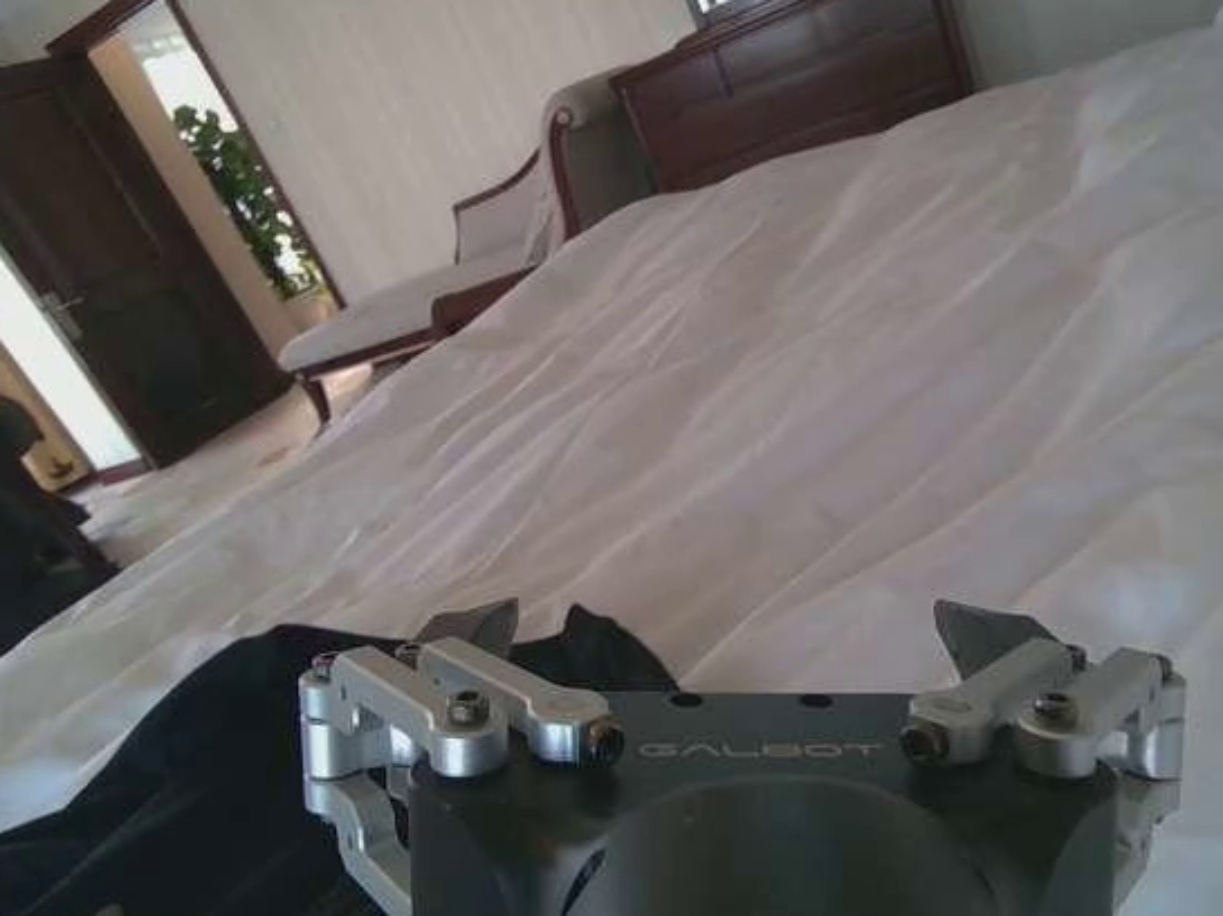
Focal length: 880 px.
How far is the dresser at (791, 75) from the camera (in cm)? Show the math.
Physical span ≈ 111.1 cm
Edges: (638, 136), (955, 11)
Apparent span = sqrt((955 - 638)^2 + (136 - 11)^2) = 341 px
Distance = focal length * physical span / apparent span = 880 * 111.1 / 341 = 286.7 cm
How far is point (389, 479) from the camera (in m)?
0.804
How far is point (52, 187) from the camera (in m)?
4.157
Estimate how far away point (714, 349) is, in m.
0.763
